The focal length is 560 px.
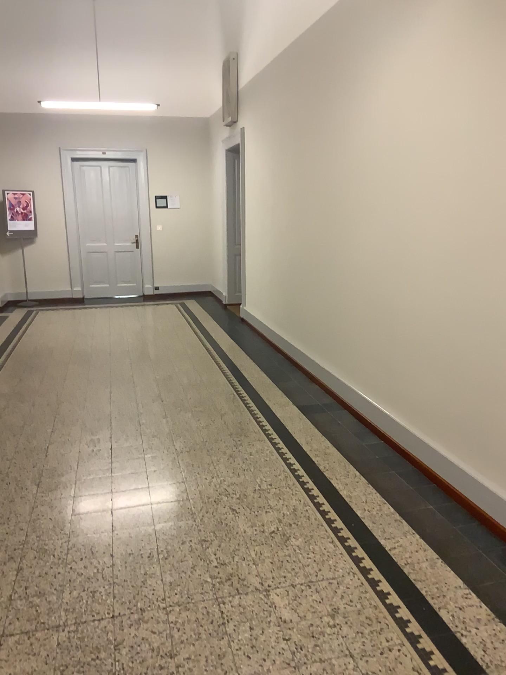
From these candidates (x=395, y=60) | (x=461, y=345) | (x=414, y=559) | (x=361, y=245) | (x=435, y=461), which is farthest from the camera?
(x=361, y=245)

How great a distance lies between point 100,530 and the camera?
2684mm

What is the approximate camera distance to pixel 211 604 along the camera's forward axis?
219cm

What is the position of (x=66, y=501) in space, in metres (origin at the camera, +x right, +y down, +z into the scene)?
(-0.98, 0.90, 2.95)

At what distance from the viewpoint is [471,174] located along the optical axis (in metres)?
2.71

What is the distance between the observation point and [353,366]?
14.0 feet

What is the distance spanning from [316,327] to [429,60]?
8.00 ft

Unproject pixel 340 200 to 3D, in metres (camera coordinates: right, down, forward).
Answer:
(0.67, -0.99, 4.29)

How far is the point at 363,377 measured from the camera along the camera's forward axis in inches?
161

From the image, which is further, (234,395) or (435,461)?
(234,395)

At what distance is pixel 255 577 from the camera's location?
92.4 inches

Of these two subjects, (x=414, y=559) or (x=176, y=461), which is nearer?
(x=414, y=559)

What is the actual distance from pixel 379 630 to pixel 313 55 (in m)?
4.27

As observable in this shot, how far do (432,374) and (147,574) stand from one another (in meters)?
1.86

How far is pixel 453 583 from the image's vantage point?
2.28 m

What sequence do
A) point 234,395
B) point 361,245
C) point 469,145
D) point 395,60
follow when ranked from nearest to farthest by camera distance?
point 469,145 < point 395,60 < point 361,245 < point 234,395

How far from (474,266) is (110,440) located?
2.48 meters

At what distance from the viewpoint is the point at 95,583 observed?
231 cm

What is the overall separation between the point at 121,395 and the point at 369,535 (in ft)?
8.43

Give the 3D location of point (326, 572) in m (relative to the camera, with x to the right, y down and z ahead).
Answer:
(0.32, 1.03, 2.38)

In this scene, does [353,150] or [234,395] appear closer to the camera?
[353,150]

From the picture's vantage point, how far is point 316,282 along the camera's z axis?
4.88m

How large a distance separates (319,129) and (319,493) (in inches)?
119
